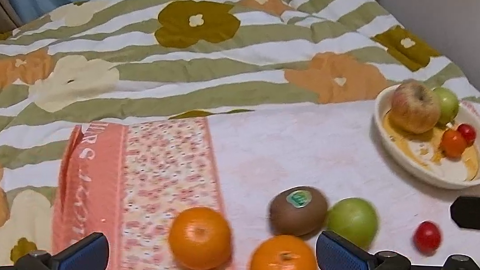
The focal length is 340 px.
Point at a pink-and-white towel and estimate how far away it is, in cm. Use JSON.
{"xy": [263, 153], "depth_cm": 40.6}
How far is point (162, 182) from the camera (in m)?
0.380
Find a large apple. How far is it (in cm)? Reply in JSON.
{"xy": [414, 107], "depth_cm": 37.1}
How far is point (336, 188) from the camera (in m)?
0.363
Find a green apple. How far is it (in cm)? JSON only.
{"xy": [353, 221], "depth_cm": 28.4}
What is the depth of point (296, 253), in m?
0.262
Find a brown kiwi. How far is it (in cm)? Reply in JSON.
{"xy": [299, 210], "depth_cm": 30.4}
